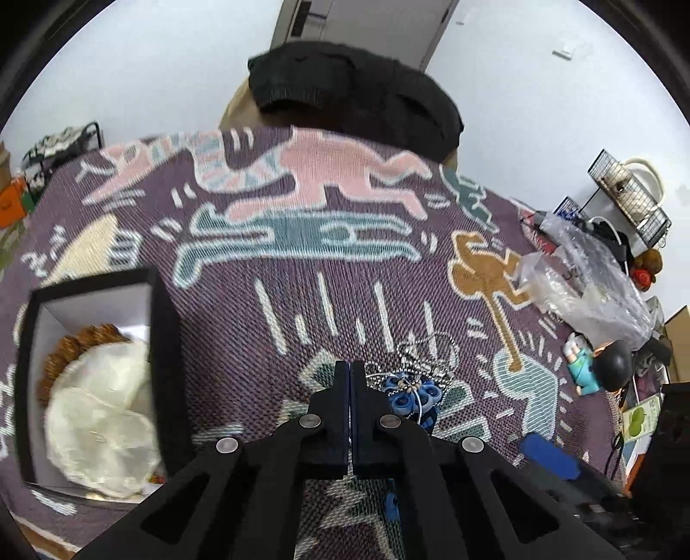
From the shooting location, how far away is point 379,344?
18.9 cm

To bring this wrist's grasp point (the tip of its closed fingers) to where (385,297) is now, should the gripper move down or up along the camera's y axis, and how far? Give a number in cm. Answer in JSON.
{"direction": "up", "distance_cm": 3.7}

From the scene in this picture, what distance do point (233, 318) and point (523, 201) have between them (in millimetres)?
1010

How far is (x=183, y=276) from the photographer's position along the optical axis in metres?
0.171

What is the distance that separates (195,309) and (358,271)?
0.434ft

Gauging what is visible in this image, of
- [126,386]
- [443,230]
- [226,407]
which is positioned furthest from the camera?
[443,230]

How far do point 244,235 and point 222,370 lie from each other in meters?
0.117

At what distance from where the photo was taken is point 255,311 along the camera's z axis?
17.5cm

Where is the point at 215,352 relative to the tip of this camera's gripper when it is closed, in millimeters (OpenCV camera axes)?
(-83, -1, 21)

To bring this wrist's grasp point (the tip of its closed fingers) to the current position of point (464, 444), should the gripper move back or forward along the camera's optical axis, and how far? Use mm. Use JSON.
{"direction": "back", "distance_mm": 66}

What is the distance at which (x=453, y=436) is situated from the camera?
0.163m

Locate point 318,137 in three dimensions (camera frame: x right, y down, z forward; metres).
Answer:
(-0.034, -0.197, 0.278)

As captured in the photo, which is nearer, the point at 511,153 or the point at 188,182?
the point at 188,182

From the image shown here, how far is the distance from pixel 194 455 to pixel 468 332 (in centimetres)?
23.1

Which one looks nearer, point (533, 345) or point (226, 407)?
point (226, 407)

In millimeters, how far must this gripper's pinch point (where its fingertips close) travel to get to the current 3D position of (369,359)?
53

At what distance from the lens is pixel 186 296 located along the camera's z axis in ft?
0.541

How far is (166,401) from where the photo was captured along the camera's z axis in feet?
0.297

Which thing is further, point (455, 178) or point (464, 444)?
point (455, 178)

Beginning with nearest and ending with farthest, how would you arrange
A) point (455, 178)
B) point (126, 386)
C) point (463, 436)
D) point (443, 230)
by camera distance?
1. point (126, 386)
2. point (463, 436)
3. point (443, 230)
4. point (455, 178)

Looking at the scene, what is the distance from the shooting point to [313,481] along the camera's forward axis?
0.125 meters

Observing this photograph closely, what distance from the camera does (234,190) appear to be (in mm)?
239

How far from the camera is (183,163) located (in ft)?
0.777

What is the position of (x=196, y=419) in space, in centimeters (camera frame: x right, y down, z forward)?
(-8.8, 7.0, 12.5)

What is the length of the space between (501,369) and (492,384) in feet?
0.072

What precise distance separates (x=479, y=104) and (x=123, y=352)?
1.355 metres

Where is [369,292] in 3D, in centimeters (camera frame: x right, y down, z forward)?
(1.8, -0.6, 21.4)
